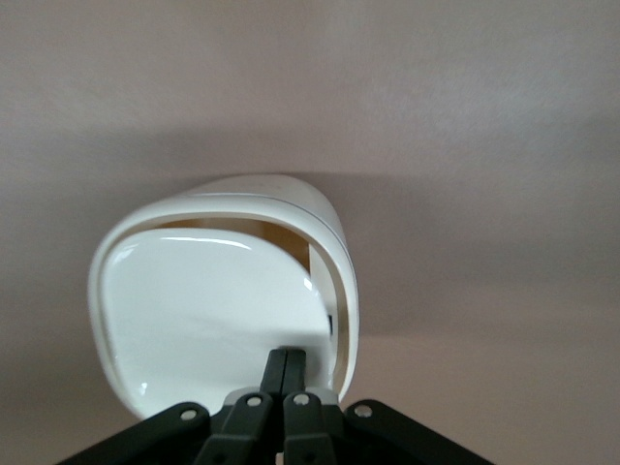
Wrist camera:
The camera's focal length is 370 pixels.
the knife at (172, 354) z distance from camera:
no knife in this image
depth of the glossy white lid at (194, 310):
17.5 centimeters
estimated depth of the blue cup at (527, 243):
not visible
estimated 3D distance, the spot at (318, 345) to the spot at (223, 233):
6.7 centimeters
